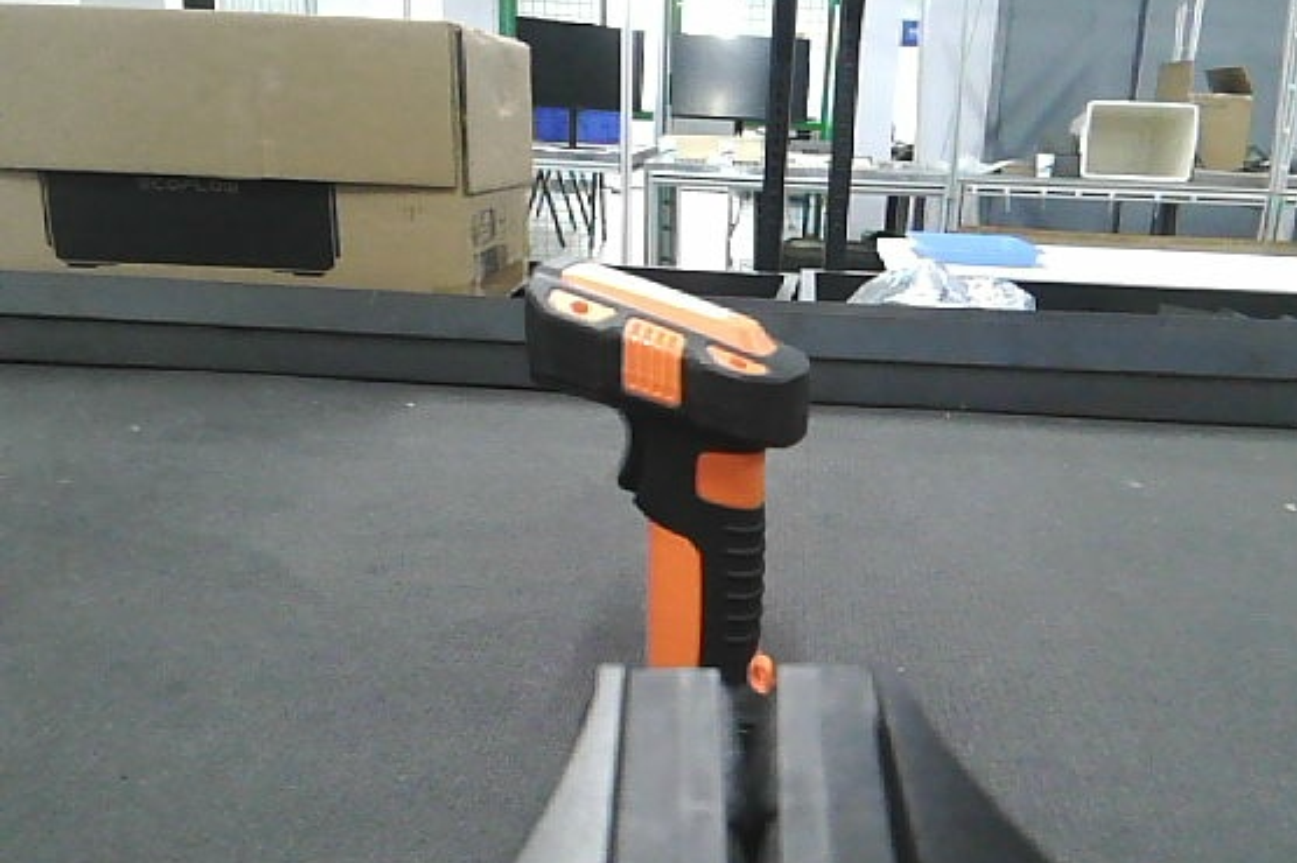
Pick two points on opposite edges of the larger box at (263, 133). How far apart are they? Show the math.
Real size ≈ 22.0 cm
Edge pixels: (256, 280), (269, 15)
Size in pixels = sqrt((269 - 256)^2 + (280 - 15)^2) = 265 px
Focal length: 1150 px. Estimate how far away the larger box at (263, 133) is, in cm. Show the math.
Depth = focal length * real size / size in pixels = 1150 * 22.0 / 265 = 95.5 cm
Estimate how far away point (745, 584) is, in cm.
42.7
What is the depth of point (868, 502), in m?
0.738
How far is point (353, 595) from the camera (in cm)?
58.2
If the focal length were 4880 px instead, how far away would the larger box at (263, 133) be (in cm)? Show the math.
Depth = focal length * real size / size in pixels = 4880 * 22.0 / 265 = 405.1 cm
